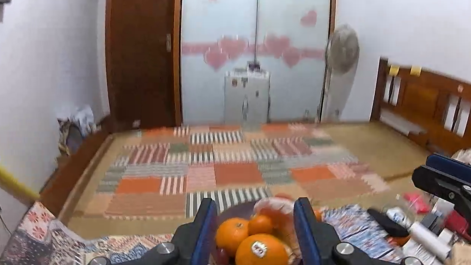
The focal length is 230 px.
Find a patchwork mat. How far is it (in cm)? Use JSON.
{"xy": [226, 173], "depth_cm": 92.9}
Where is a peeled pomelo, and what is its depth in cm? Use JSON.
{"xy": [279, 208], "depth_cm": 30.9}
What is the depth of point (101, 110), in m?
2.377
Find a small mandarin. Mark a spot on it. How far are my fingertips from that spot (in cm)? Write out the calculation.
Where the fingertips would meet: pixel (256, 206), depth ~ 13.1 cm
Small mandarin: pixel (261, 224), depth ~ 30.0 cm
Ahead = object depth - fingertip depth = 30.0 - 13.1 = 16.9 cm
Right of the fingertips ~ 0.6 cm
Down from the fingertips ~ 7.1 cm
Total distance = sqrt(ahead**2 + right**2 + down**2) = sqrt(16.9**2 + 0.6**2 + 7.1**2) = 18.3 cm
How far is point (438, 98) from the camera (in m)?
1.098
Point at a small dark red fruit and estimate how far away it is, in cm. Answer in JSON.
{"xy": [221, 255], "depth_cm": 29.7}
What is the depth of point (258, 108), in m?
1.890
